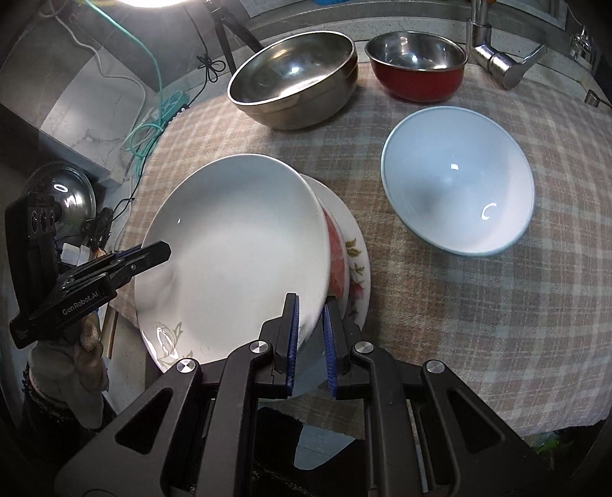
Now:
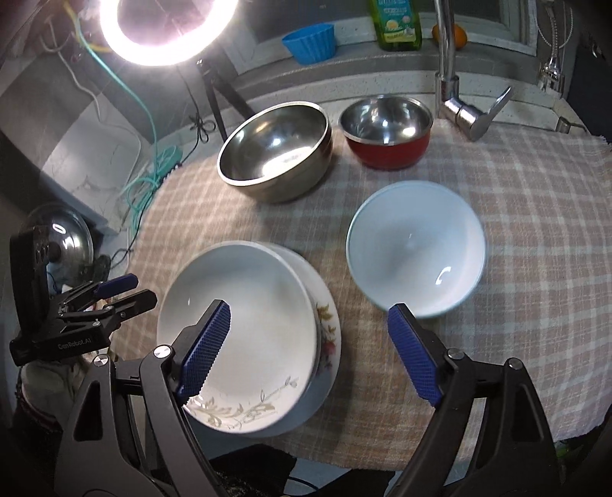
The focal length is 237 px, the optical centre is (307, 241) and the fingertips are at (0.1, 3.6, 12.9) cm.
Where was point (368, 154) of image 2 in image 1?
[397, 82]
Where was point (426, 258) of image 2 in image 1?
[469, 193]
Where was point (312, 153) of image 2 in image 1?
[335, 72]
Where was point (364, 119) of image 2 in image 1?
[392, 52]
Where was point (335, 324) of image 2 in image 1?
[363, 262]
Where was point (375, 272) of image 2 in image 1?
[414, 202]
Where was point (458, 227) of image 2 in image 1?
[503, 162]
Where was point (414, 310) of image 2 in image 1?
[455, 247]
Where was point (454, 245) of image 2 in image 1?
[499, 181]
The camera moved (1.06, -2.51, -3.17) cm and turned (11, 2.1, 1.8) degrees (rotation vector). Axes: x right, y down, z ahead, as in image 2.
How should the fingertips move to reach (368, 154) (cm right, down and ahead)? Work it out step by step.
In image 1: (397, 82)
Lens distortion: too large to triangulate
Depth by eye ≈ 23.7 cm
Right of the camera ≈ 6.6 cm
Down from the camera ≈ -9.4 cm
Offset = (right, down, depth) - fingertips = (6.6, -9.4, 23.7) - (0.1, 3.6, 12.9) = (6.5, -13.0, 10.8) cm
Would the fingertips close on that exact spot? no
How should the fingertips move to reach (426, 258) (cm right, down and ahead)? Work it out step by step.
In image 1: (469, 193)
Lens distortion: too large to triangulate
Depth by eye ≈ 19.0 cm
Right of the camera ≈ 10.6 cm
Down from the camera ≈ 1.4 cm
Offset = (right, down, depth) - fingertips = (10.6, 1.4, 19.0) - (0.1, 3.6, 12.9) = (10.5, -2.2, 6.1) cm
Would the fingertips close on that exact spot? no
